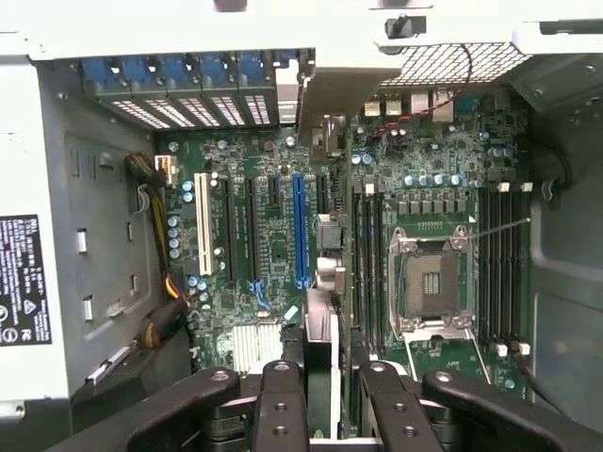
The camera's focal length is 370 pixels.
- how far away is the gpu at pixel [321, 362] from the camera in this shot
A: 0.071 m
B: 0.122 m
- B: 0.122 m
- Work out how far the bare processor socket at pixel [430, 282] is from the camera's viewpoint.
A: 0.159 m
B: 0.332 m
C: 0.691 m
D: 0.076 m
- B: 0.332 m
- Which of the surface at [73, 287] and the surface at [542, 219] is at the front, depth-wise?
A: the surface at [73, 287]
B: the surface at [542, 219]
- A: the surface at [73, 287]
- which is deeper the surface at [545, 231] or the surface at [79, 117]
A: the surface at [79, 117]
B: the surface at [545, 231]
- B: the surface at [545, 231]
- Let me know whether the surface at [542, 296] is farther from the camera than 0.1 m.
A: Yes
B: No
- A: Yes
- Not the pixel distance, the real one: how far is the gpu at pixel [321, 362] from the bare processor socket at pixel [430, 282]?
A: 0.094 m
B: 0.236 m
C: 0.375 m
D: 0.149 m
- B: 0.236 m
